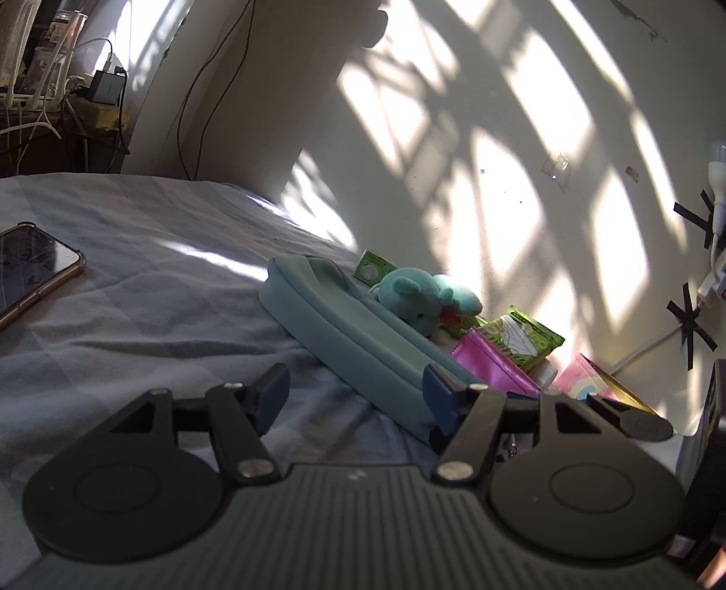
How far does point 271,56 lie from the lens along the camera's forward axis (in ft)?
1.64

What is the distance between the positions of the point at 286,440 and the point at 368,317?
14.7 cm

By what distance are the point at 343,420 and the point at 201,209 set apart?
0.31m

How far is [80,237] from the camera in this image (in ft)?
0.64

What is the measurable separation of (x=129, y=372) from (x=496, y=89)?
1.897 ft

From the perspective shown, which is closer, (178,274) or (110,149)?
(178,274)

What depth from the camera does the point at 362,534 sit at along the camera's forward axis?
1.73 inches

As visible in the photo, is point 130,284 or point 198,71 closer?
point 130,284

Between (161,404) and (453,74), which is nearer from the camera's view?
(161,404)

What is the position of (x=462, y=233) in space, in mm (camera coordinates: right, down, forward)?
(171, -93, 512)

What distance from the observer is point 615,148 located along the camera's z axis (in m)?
0.40

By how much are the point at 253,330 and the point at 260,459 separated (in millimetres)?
167

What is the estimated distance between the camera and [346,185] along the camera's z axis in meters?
0.54

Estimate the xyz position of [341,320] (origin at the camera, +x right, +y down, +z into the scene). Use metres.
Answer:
(-0.008, 0.019, 0.224)

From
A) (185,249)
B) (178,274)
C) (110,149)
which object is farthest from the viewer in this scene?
(110,149)

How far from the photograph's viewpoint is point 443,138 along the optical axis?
18.90 inches

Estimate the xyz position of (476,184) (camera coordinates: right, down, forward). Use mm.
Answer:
(191, -168, 487)

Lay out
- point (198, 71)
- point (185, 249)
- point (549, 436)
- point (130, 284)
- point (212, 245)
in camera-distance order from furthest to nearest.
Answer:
1. point (198, 71)
2. point (212, 245)
3. point (185, 249)
4. point (130, 284)
5. point (549, 436)

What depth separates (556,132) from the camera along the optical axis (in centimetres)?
42.8

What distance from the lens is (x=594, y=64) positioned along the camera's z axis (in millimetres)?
369

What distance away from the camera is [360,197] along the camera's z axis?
1.760 feet

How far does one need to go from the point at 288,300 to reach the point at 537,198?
0.44 meters

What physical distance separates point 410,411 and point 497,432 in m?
0.13
